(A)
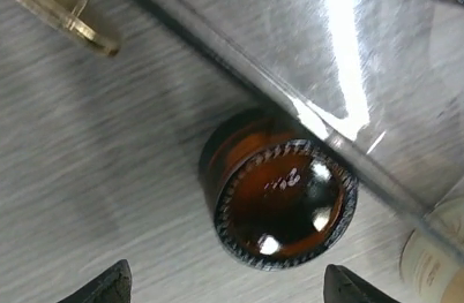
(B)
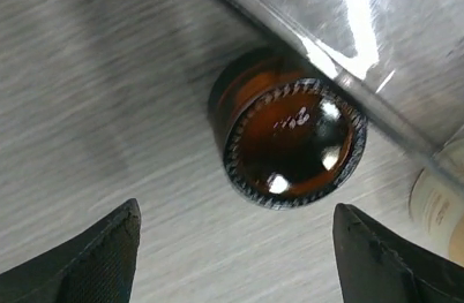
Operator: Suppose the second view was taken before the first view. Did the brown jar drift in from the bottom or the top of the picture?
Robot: The top.
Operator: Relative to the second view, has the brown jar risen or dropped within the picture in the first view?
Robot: Dropped.
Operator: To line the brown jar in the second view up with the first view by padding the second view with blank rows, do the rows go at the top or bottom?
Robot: Top.
